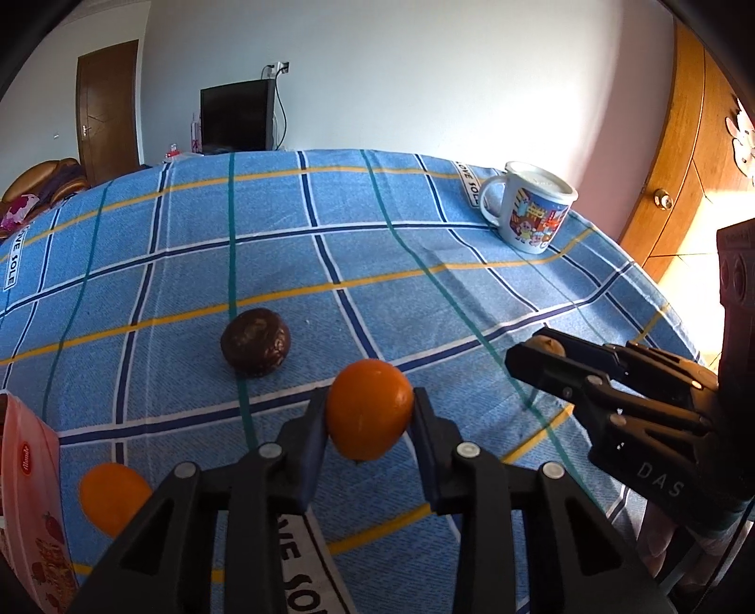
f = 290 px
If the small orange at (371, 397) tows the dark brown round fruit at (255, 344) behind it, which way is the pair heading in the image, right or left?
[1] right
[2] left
[1]
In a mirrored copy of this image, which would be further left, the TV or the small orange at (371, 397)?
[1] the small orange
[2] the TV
[1]
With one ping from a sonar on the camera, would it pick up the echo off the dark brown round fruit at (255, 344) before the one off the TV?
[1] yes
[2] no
[1]
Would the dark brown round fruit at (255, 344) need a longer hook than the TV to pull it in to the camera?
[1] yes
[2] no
[2]
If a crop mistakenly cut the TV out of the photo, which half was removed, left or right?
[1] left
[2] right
[1]
